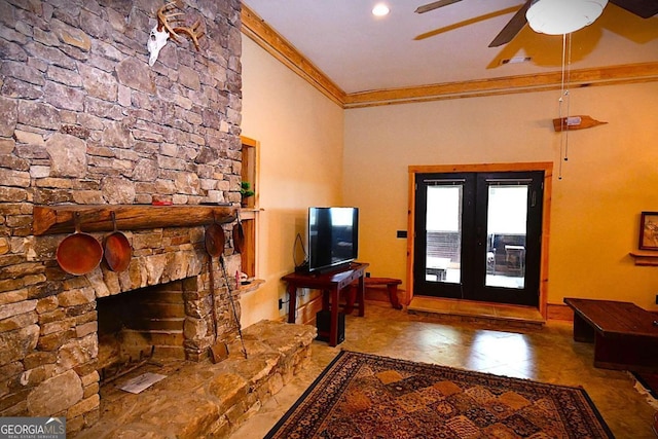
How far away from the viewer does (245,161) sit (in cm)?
345

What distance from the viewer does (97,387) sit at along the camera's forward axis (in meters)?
1.92

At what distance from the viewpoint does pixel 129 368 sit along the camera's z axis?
8.40ft

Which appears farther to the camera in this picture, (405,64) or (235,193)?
(405,64)

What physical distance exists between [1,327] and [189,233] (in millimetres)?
1155

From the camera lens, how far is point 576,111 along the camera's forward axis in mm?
4613

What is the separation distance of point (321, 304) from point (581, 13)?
3.99 meters

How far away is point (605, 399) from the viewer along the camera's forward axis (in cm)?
285

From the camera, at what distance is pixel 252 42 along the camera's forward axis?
11.0ft

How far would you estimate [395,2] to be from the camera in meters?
2.96

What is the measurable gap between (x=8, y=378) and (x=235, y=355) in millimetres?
1432

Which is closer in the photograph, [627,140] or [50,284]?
[50,284]

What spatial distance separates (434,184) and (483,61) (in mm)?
1737

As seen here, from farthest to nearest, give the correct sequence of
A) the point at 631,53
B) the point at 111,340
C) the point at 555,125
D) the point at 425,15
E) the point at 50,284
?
the point at 555,125 > the point at 631,53 > the point at 425,15 > the point at 111,340 > the point at 50,284

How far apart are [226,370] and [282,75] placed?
2949 mm

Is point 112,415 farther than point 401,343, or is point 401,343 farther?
point 401,343

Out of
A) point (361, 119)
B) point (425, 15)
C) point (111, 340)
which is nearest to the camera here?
point (111, 340)

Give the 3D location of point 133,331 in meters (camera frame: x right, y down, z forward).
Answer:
(-1.50, 0.86, 2.75)

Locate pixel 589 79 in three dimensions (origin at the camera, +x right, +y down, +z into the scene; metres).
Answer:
(3.26, -1.75, 4.51)

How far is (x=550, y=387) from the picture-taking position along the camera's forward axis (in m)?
3.02

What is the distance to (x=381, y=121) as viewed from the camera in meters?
5.51

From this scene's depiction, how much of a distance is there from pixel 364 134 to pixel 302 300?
9.05 ft

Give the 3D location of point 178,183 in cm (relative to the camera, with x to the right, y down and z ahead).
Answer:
(-103, -25, 246)
